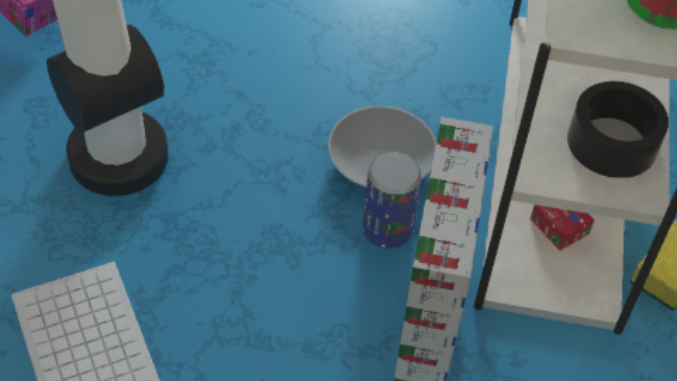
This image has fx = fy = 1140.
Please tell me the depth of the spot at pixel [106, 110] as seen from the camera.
4.5 feet
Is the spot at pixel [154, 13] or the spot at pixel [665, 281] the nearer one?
The spot at pixel [665, 281]
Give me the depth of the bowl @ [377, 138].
5.2 feet
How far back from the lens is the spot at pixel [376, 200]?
4.6 feet
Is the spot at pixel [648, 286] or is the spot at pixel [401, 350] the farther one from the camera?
The spot at pixel [648, 286]
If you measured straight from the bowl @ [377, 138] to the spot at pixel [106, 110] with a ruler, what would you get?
1.3 feet
